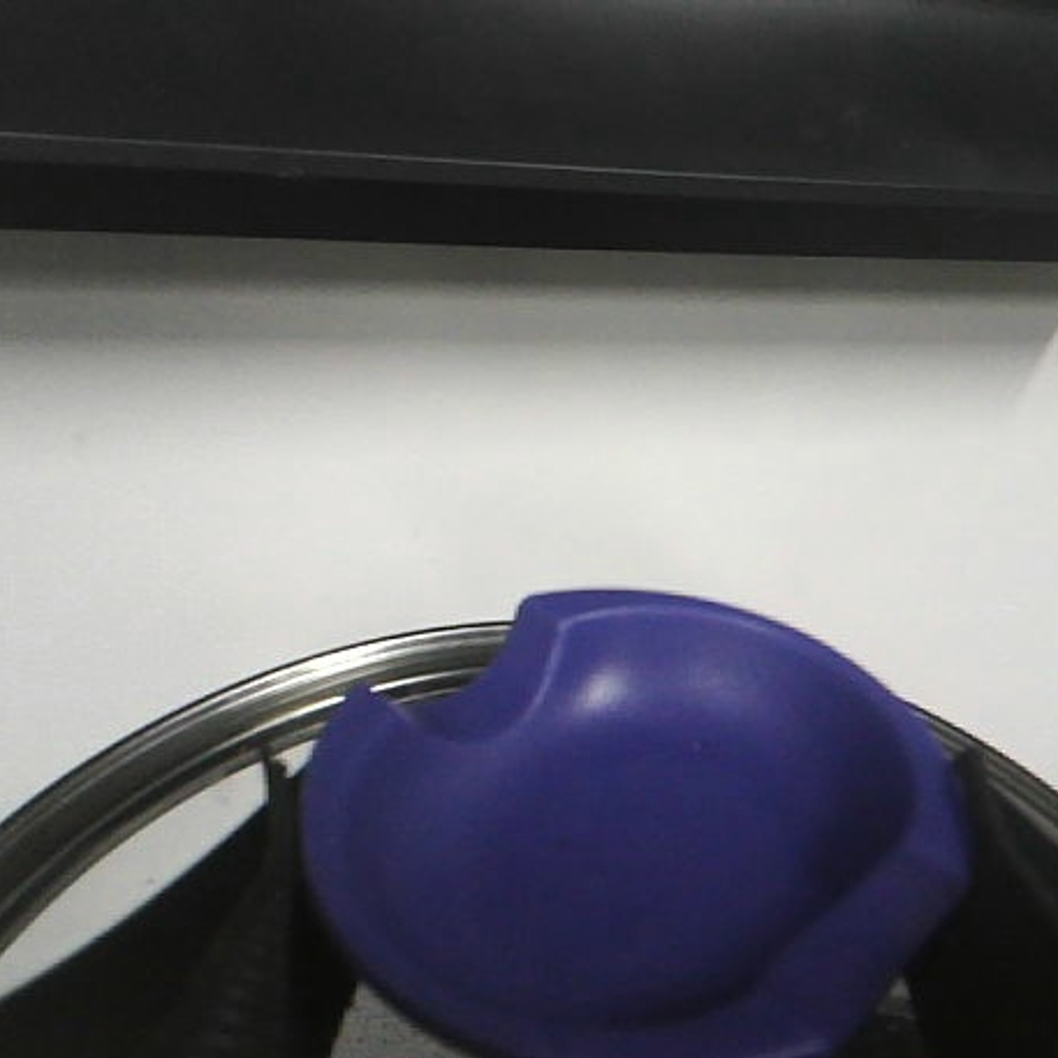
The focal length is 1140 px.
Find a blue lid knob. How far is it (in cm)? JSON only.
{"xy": [649, 862], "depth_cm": 10.9}
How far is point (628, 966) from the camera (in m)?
0.100
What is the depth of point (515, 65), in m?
0.315
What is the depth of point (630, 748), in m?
0.118
